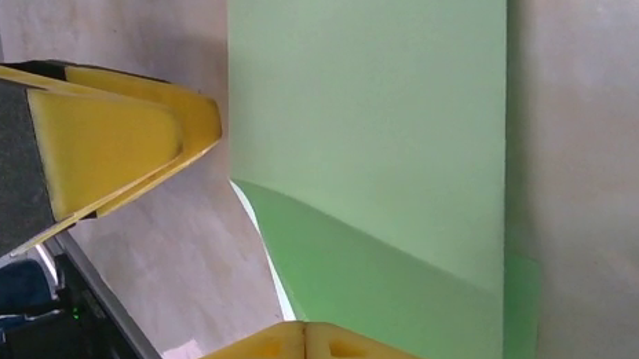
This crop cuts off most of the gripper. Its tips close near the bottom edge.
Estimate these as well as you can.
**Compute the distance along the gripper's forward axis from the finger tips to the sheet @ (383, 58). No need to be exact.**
About 6 centimetres

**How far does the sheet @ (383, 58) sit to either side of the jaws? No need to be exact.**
2 centimetres to the right

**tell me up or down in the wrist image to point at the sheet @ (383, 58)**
Up

